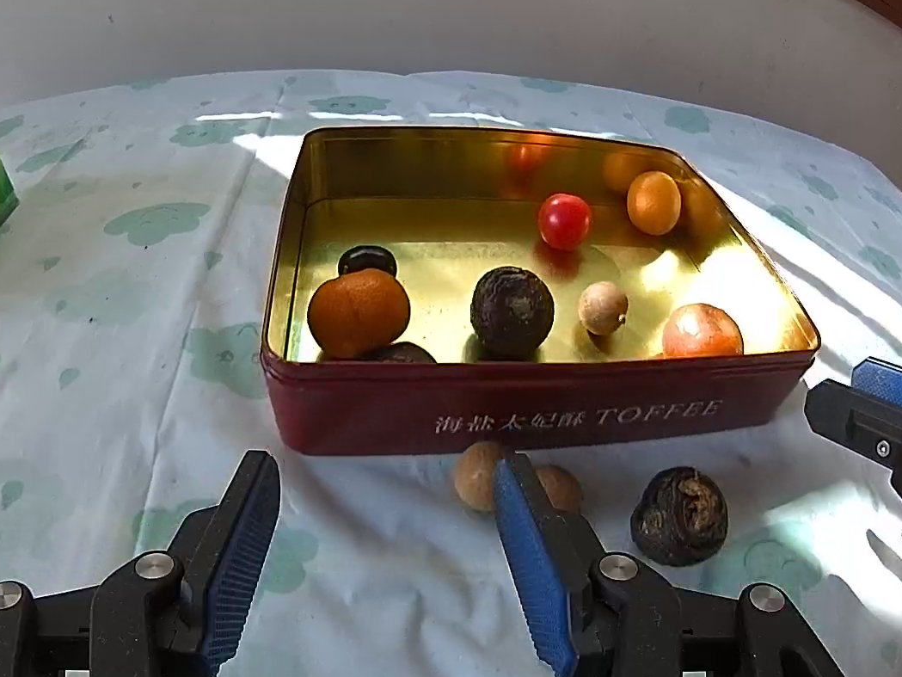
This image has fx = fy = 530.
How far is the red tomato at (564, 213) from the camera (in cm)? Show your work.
True span ≈ 3.3 cm
Endpoints: (564, 193), (564, 251)
Span in pixels = 251 − 193 = 58 px
Distance from the camera = focal length × true span / span in pixels = 530 × 3.3 / 58 = 30.2 cm
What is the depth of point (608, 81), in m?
0.59
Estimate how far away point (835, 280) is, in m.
0.28
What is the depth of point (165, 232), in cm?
29.5
